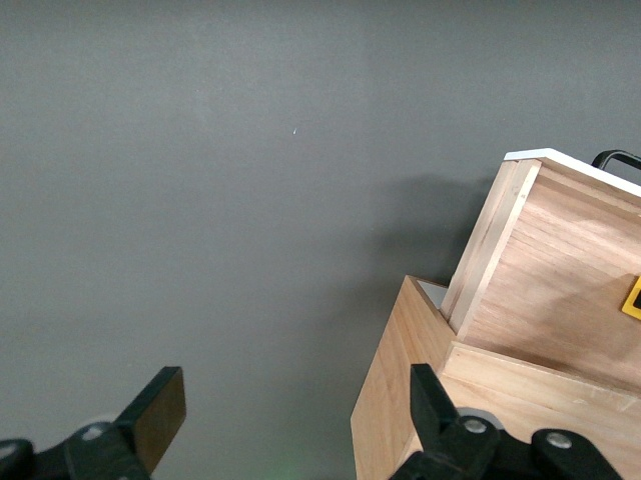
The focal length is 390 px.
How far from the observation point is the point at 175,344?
1.919 feet

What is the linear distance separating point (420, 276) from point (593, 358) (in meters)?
0.229

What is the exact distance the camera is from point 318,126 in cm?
50.7

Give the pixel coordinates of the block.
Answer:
(633, 297)

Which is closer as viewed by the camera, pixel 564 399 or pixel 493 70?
pixel 564 399

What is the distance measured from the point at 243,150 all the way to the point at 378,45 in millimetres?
216

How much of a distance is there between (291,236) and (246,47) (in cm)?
24.9

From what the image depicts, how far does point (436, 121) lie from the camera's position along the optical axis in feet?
1.660

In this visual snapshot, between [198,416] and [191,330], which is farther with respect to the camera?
[198,416]

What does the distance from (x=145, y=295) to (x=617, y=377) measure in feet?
2.074

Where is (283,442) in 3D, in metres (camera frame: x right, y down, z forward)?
(-0.065, 0.325, 0.631)

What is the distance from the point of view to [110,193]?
527 millimetres

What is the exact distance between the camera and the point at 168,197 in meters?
0.528

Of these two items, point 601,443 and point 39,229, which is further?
point 39,229

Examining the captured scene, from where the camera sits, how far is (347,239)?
545 millimetres

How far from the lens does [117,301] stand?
0.567 m

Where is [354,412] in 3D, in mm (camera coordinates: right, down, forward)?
(48, 264, 605)

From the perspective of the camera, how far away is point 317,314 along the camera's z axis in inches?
22.60
